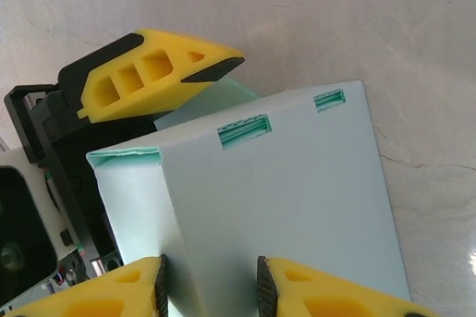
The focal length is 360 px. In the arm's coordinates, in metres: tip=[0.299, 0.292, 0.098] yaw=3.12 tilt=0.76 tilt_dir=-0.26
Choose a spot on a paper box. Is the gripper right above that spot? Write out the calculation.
Paper box: at (277, 175)
Going straight down, the gripper lands at: (214, 276)
Offset right in the picture ~ 0.001 m
Offset up in the picture ~ 0.019 m
Picture right, in the arm's axes = (cos(yaw), sin(yaw)) = (cos(3.12), sin(3.12)) = (-1.000, 0.022)
Picture up, in the arm's axes = (-sin(yaw), cos(yaw)) = (-0.022, -1.000)
Move = offset right * picture right + offset up * picture up = 0.001 * (-1.000, 0.022) + 0.019 * (-0.022, -1.000) = (-0.001, -0.019) m
Target = tip + move = (0.299, 0.292) + (-0.001, -0.019) = (0.298, 0.273) m
Distance to move = sqrt((-0.001)**2 + (-0.019)**2) = 0.019 m
Lined up (within 0.02 m)? 0.019 < 0.02, so yes
